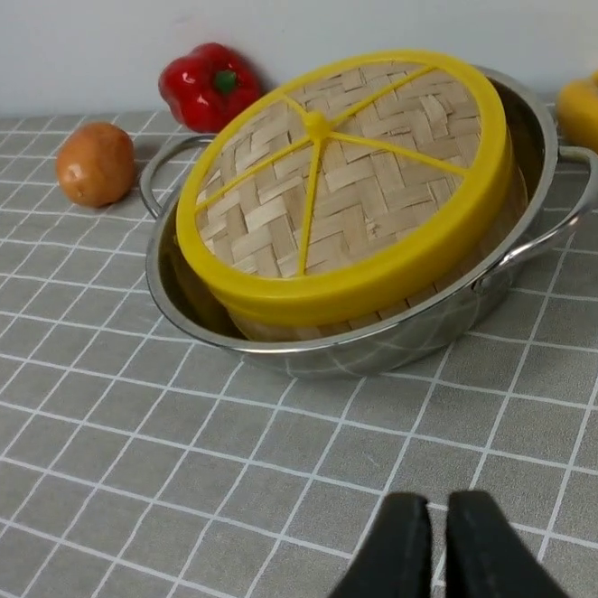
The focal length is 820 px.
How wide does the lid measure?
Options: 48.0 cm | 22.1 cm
22.1 cm
